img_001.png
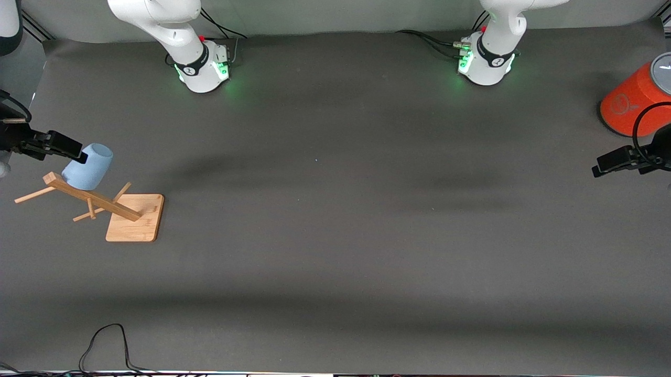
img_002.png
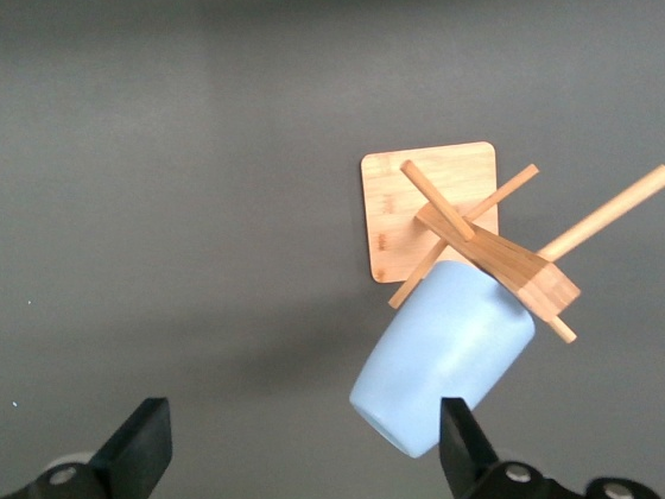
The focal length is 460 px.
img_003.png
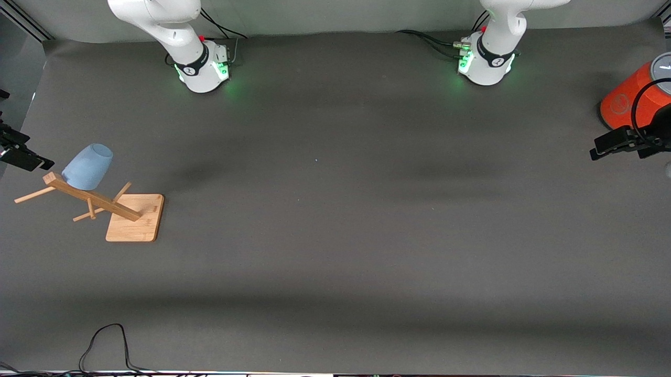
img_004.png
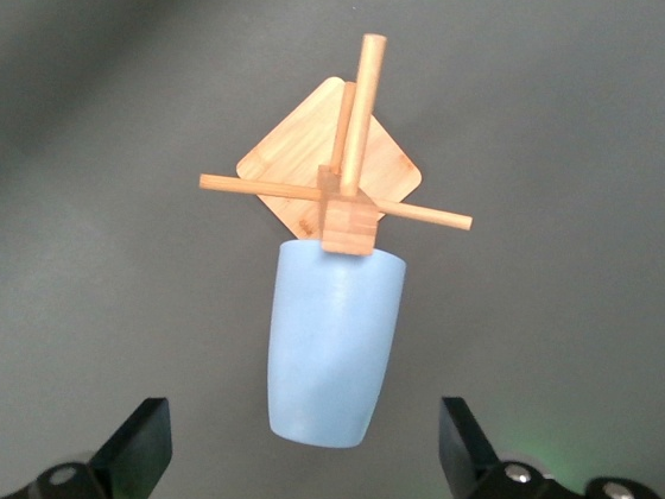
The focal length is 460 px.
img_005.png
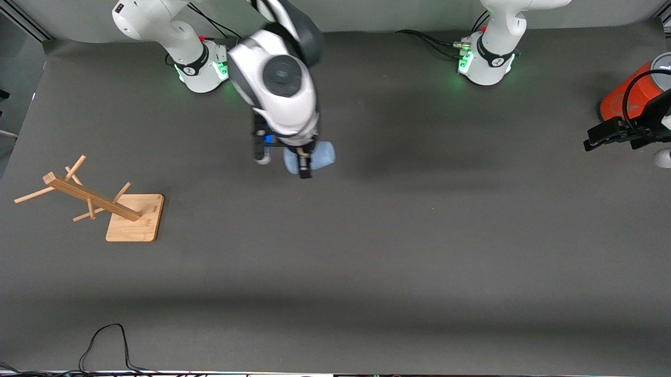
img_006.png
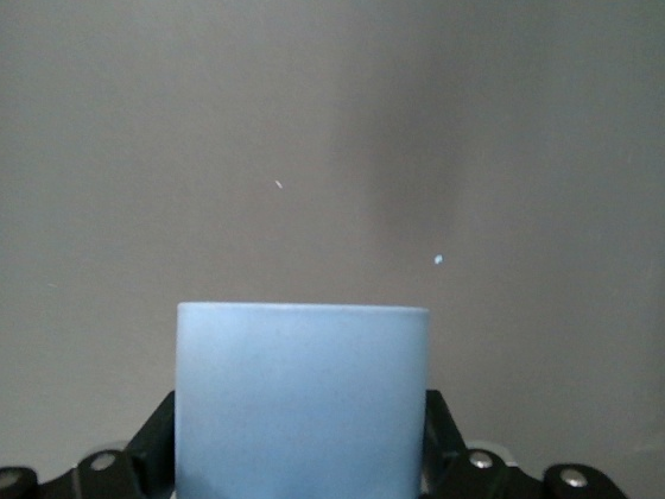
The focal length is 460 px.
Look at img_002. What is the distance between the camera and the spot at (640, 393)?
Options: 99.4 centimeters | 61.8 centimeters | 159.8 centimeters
61.8 centimeters

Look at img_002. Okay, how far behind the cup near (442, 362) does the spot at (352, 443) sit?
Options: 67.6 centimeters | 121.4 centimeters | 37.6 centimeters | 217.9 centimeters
37.6 centimeters

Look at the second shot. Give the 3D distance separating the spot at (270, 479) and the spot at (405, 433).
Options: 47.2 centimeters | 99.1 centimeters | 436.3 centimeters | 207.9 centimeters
47.2 centimeters

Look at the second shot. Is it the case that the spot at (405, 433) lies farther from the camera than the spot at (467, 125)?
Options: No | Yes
No

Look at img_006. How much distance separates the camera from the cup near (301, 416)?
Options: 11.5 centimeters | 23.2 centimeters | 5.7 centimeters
11.5 centimeters

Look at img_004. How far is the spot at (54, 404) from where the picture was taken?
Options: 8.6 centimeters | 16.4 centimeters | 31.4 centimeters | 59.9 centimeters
59.9 centimeters

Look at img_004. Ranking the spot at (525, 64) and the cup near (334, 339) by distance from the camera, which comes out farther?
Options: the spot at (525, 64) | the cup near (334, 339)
the spot at (525, 64)

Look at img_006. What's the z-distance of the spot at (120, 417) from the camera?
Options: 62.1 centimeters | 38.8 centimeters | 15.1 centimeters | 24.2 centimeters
38.8 centimeters

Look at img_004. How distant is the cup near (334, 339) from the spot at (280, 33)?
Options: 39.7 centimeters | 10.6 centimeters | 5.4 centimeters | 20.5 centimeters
39.7 centimeters

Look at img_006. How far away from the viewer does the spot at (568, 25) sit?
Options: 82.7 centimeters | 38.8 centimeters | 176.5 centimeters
38.8 centimeters

